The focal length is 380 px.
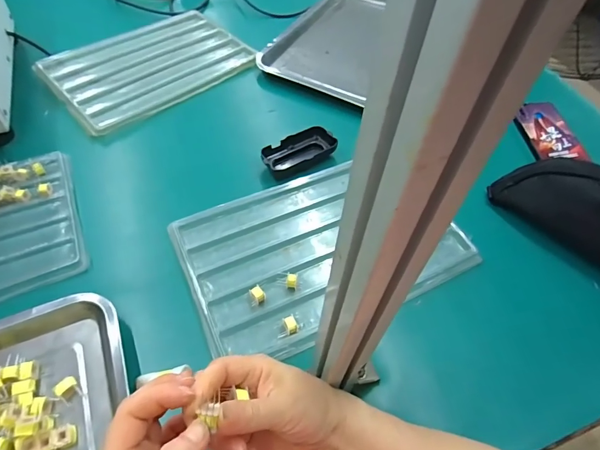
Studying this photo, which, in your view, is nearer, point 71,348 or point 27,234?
point 71,348

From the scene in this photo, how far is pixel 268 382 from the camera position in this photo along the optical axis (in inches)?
10.67

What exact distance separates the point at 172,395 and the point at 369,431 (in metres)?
0.146

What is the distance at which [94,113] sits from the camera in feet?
1.893

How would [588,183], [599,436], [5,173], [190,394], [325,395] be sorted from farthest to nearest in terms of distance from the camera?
[599,436], [5,173], [588,183], [325,395], [190,394]

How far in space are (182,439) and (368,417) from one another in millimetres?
141

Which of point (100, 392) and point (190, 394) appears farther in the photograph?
point (100, 392)

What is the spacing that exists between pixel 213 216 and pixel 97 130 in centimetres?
24.3

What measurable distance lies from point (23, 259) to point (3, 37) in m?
0.416

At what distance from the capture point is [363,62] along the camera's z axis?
34.50 inches

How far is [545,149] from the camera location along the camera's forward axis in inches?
22.23

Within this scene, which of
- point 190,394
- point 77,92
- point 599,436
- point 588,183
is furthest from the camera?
point 599,436

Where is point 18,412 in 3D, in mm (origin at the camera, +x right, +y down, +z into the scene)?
(-235, 156, 316)

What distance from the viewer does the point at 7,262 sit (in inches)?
16.94

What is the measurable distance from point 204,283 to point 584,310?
42.6 cm

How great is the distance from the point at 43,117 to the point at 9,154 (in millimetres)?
87

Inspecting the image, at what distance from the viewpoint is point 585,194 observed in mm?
440

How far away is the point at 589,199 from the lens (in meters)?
0.439

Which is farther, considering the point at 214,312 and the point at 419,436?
the point at 214,312

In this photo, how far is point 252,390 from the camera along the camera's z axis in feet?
0.880

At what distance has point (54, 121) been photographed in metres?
0.587

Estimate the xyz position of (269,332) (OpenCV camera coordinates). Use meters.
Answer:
(-0.032, 0.112, 0.396)

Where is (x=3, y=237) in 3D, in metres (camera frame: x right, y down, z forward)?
(-0.356, 0.015, 0.454)
